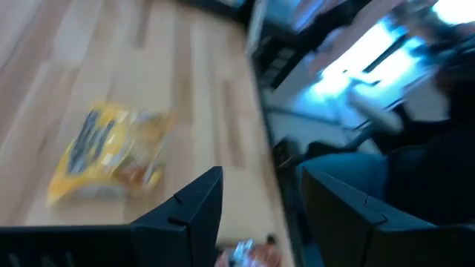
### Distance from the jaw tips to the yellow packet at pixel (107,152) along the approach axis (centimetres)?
Approx. 15.1 cm

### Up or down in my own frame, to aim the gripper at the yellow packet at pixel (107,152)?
Down

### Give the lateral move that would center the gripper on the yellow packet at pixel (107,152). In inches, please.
Left: 6.3 in

